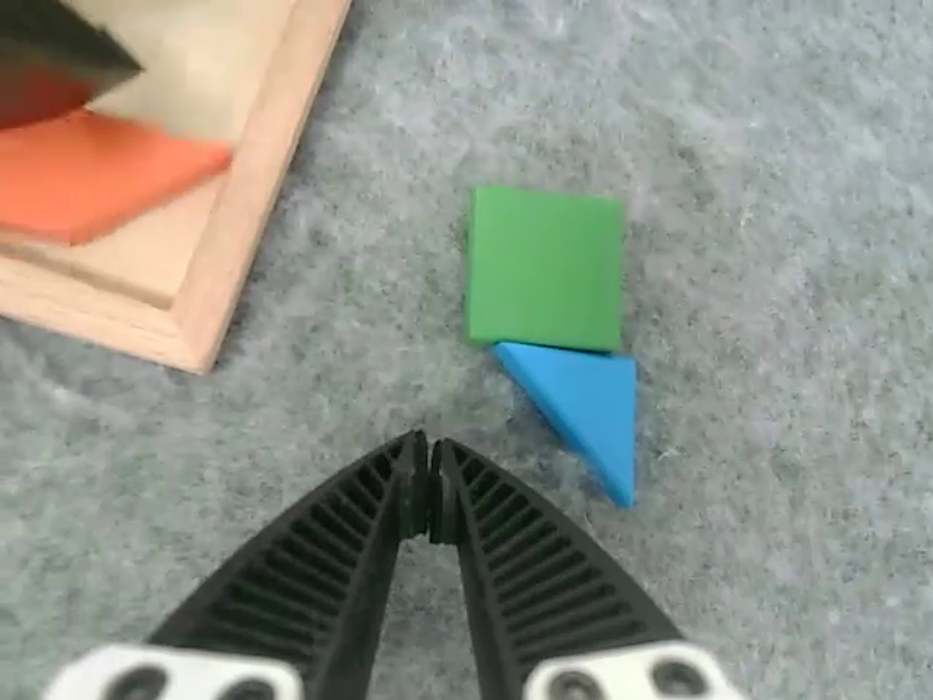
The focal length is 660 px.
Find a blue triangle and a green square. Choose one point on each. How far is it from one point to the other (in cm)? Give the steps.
Blue triangle: at (583, 409), depth ≈ 14.9 cm
Green square: at (544, 269), depth ≈ 15.1 cm
Difference in the image plane ≈ 3.3 cm
Depth difference = 15.1 - 14.9 = 0.2 cm
Total distance = √(difference in the image plane² + depth difference²) = √(3.3² + 0.2²) = 3.3 cm
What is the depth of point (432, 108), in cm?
16.1
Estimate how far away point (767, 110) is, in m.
0.191
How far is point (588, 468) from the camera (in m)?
0.153
